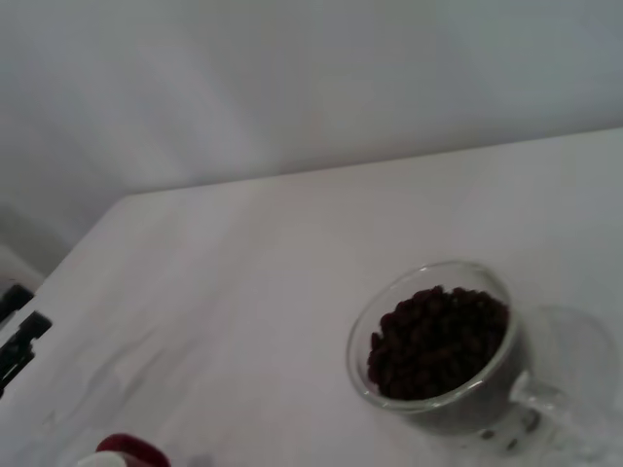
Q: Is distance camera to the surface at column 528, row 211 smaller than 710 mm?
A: Yes.
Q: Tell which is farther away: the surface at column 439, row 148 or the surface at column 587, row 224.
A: The surface at column 439, row 148.
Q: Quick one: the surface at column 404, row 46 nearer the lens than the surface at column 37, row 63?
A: Yes.
